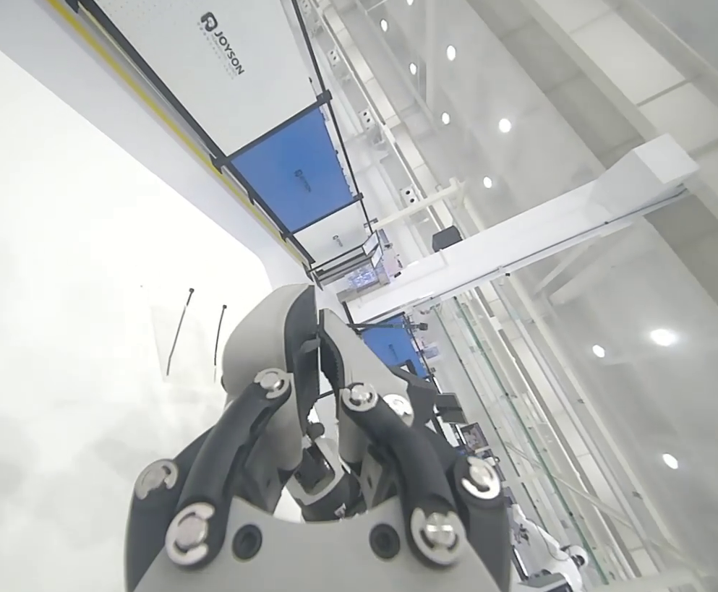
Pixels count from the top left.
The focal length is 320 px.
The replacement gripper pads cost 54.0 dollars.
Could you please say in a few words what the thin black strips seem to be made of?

Flexible plastic

Checking: how far is the strap at 311,350 from my camera right now?

0.12 m

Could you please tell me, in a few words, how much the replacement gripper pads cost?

54.0 dollars

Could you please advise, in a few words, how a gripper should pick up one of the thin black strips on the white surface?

Pinch it gently around the middle

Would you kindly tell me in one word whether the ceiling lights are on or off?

On

